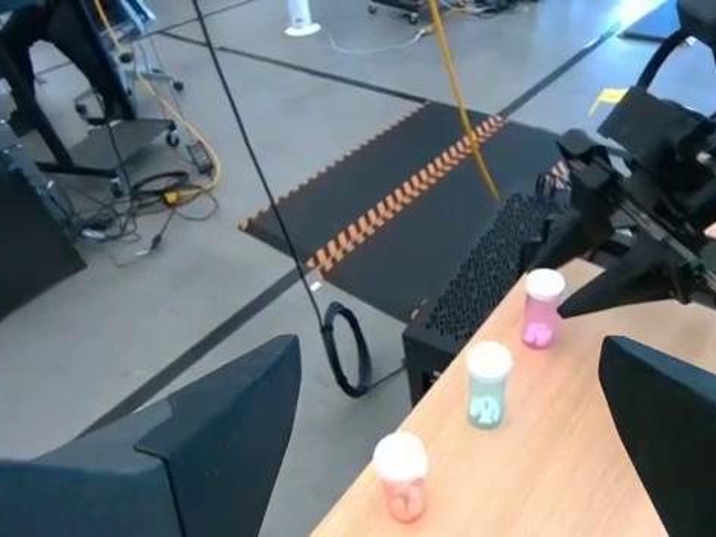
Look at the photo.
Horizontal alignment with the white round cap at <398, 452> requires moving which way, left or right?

Left.

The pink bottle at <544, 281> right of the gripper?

Yes.

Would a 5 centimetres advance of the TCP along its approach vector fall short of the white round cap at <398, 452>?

Yes.

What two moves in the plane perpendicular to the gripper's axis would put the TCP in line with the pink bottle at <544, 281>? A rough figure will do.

To line the gripper up with the pink bottle at <544, 281> in its own frame, it should move 9 centimetres right and 6 centimetres down.

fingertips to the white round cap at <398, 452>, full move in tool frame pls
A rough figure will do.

Left 1 centimetre / down 11 centimetres / forward 11 centimetres.

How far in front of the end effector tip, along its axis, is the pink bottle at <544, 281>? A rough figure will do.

Approx. 23 centimetres.

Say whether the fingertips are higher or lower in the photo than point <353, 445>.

In the photo, the fingertips appear higher than point <353, 445>.

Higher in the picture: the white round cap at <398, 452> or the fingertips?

In the picture, the fingertips appear higher than the white round cap at <398, 452>.

